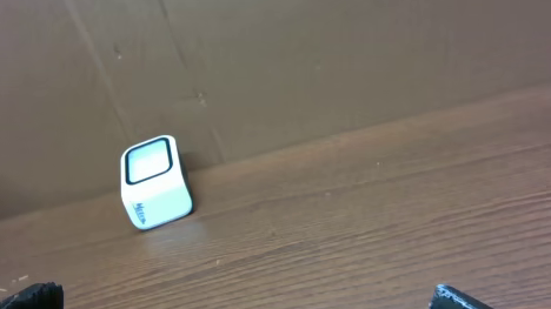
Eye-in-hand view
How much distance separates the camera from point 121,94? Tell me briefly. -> 624 millimetres from the camera.
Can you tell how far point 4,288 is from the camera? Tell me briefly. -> The camera is 494 millimetres from point 4,288.
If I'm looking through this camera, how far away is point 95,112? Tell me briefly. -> The camera is 640 millimetres from point 95,112.
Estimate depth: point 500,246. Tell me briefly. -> That's 335 millimetres.
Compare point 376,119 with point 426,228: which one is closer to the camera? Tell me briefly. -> Point 426,228, it seems.
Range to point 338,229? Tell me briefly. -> Its depth is about 415 millimetres.
